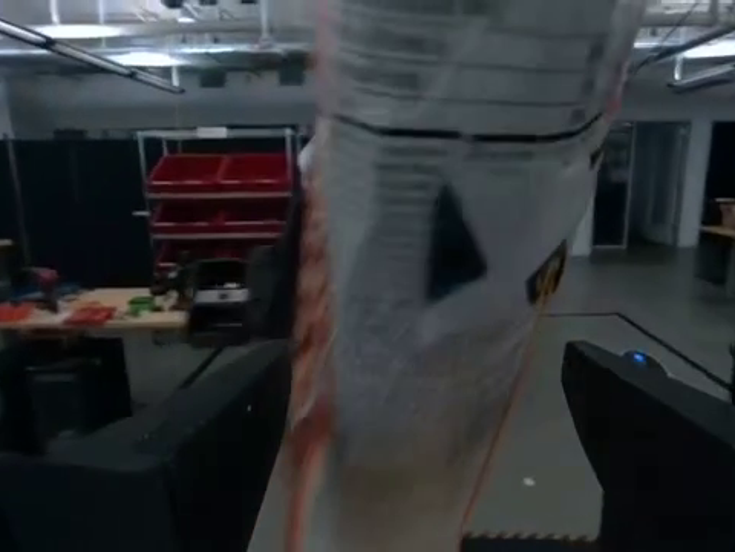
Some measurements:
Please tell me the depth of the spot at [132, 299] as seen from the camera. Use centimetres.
Depth: 306.4 centimetres.
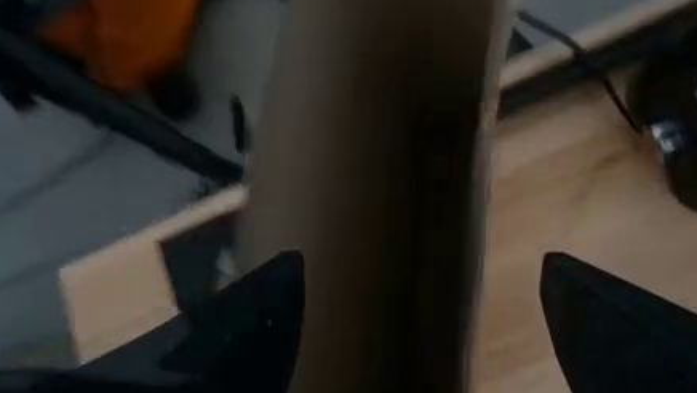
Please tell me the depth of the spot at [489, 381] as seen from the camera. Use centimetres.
Depth: 38.1 centimetres.
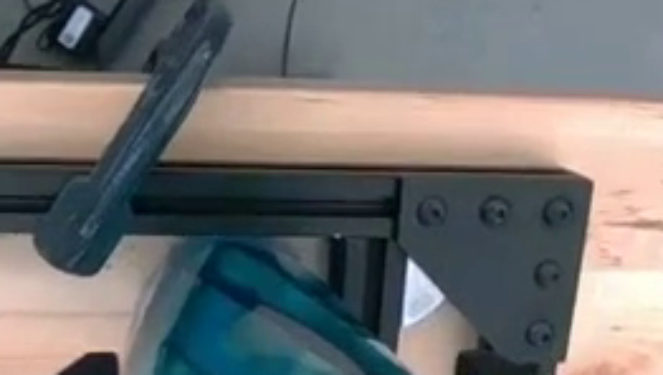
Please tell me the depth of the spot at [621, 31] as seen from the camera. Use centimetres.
Depth: 116.0 centimetres.
